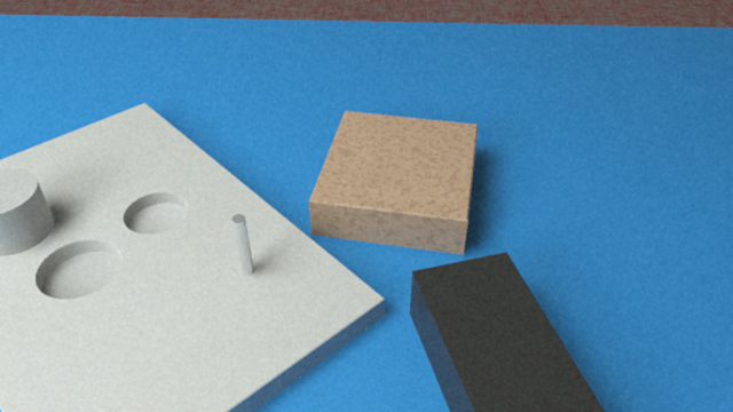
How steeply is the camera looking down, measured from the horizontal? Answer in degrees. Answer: 41 deg.
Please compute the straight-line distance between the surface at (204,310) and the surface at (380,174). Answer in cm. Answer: 10.6 centimeters.
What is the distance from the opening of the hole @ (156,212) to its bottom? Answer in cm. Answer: 0.7 centimeters.
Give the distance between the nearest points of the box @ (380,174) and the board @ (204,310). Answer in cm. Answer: 0.8 centimeters.
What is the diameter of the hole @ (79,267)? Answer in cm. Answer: 3.6 centimeters.
